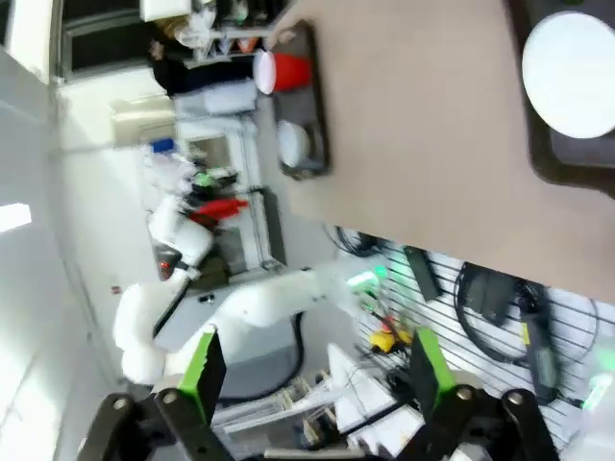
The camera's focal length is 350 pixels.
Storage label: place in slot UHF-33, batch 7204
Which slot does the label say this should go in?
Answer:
UHF-33
please estimate depth for point (x=68, y=225)
Answer:
12.0 ft.
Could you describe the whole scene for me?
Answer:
A gripper with bright green strips on its fingers is held near a plain, light brown tabletop that has dark trays on it, one with a white round dish and another with a red item and a white one. Beyond the table are a white robot arm, black cables and adapters on a wire rack, and a cluttered workspace. The whole view is tilted, so the room appears turned on its side.
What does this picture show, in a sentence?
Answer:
It shows a robot gripper's view of a tabletop with dark trays and dishes, with a white robot arm and a cluttered lab-like room in the background.
Work out how far point (x=549, y=263) is from the camera's viewpoint.
Answer:
1.1 ft.
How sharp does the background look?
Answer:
Rather soft and blurry
How far do you reckon the bowl seen at (x=571, y=73) is from point (x=94, y=392)?
Answer:
15.9 ft.
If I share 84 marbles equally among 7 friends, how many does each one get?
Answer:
Each friend gets 12 marbles.
